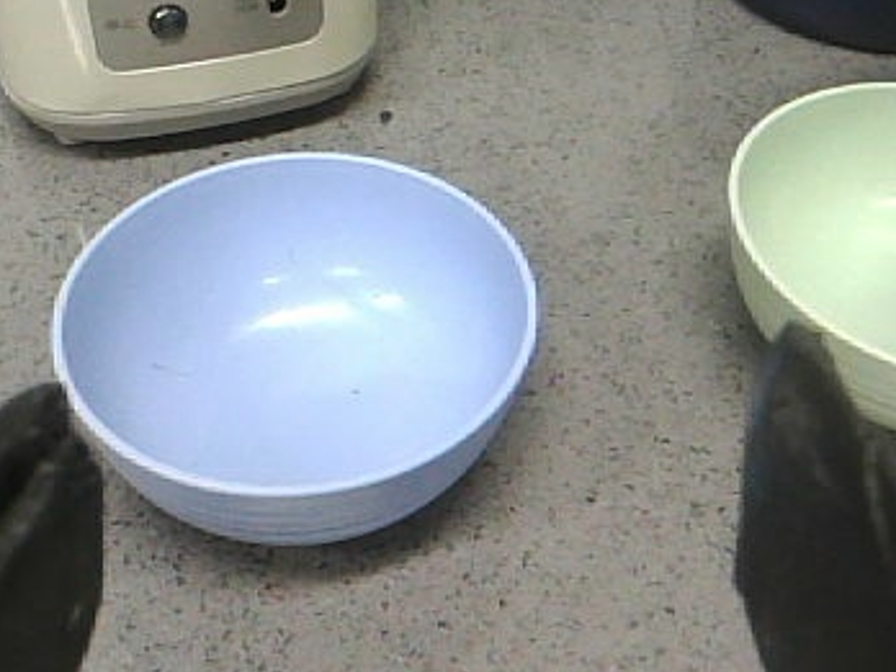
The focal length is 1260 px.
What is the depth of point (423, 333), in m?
0.399
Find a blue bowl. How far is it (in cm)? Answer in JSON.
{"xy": [294, 341], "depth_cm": 40.3}
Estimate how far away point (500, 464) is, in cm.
38.0
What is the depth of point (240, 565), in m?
0.352
